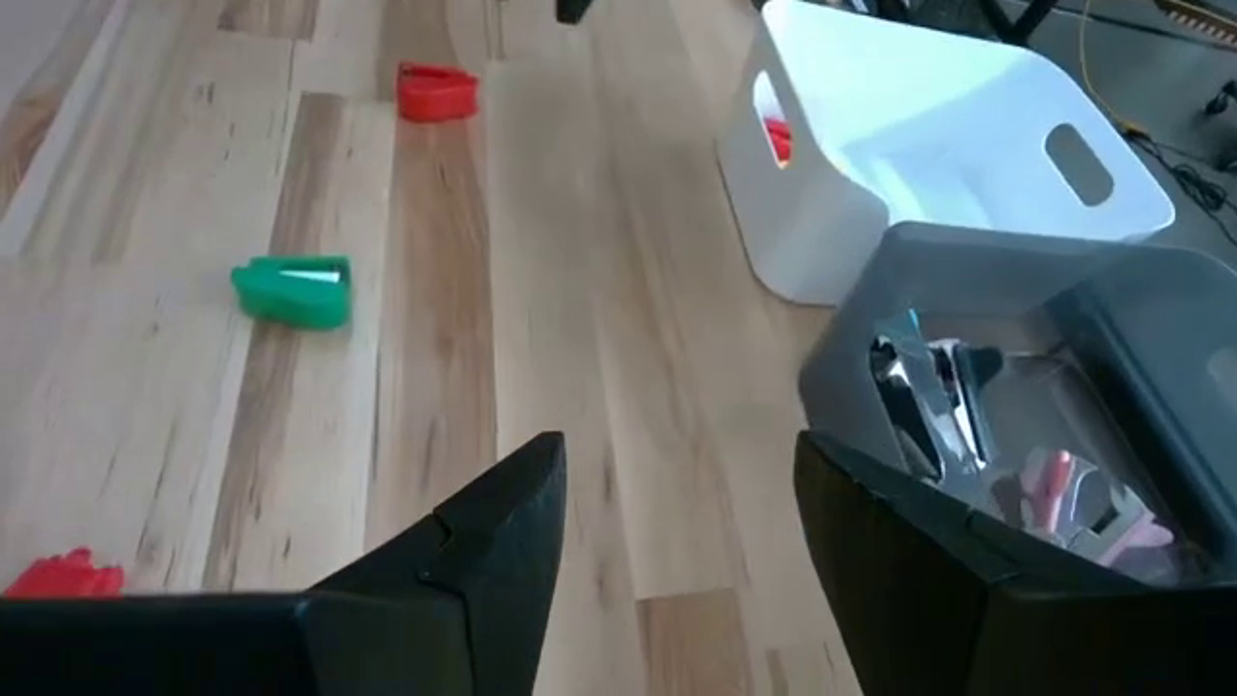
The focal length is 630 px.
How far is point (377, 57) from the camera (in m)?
0.33
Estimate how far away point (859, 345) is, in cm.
23.6
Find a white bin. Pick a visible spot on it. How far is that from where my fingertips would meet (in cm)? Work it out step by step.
Where the fingertips would meet: at (691, 455), depth: about 10.9 cm
White bin: at (920, 109), depth: about 37.4 cm
Ahead = object depth - fingertip depth = 37.4 - 10.9 = 26.5 cm
Right of the fingertips: about 16.4 cm
Down from the fingertips: about -16.3 cm
Distance = sqrt(ahead^2 + right^2 + down^2) = sqrt(26.5^2 + 16.4^2 + (-16.3)^2) = 35.2 cm
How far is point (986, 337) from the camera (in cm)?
32.5
